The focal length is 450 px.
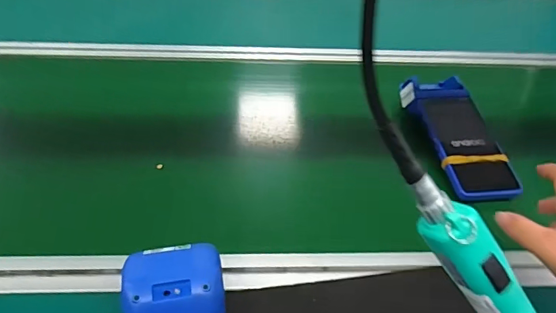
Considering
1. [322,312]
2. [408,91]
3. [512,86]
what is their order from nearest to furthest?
[322,312]
[408,91]
[512,86]

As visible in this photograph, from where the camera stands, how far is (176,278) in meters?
0.357

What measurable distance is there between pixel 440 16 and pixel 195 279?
1.092 meters

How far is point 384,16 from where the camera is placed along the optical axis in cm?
123.9

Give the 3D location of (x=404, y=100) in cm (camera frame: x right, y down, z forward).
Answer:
(18.7, -8.2, 65.7)

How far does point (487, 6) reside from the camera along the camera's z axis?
1.146 metres

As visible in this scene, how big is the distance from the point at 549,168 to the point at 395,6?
91.7cm

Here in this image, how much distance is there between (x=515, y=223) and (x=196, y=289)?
0.270 metres

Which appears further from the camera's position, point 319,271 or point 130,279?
point 319,271

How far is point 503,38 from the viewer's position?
3.804 ft

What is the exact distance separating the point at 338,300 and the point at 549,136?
524 mm

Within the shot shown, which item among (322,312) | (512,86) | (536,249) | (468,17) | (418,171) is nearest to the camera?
(418,171)

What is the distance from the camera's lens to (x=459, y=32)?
120.3 cm

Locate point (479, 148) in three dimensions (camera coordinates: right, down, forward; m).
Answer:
(0.256, -0.010, 0.568)

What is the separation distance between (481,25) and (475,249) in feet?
3.583

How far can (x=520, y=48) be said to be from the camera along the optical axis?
1154 mm

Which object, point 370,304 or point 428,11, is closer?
point 370,304

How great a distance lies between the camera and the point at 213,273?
0.369 m

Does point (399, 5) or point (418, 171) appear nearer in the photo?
point (418, 171)

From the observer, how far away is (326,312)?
0.405 metres

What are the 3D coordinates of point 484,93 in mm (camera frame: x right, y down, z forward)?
(495, -151, 1068)

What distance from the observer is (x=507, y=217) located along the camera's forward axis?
0.389 m

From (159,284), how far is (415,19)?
3.602 ft
